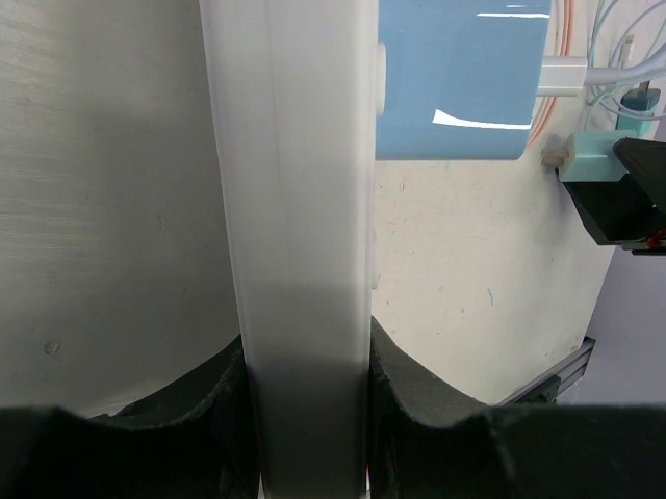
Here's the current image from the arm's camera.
[request] Let me know the depth of the spot at pixel 184,55.
[reply] 4.6in
[request] Let me know the depth of the spot at pixel 369,55.
[reply] 2.8in
[request] Let me know the depth of the spot at pixel 298,107.
[reply] 2.8in
[request] Let me know the depth of the spot at pixel 162,411.
[reply] 2.7in
[request] Let me know the depth of the spot at pixel 635,368.
[reply] 26.6in
[request] Let me know the depth of the spot at pixel 468,292.
[reply] 11.9in
[request] From where this photo was taken, how far away is the spot at pixel 433,57?
[reply] 3.6in
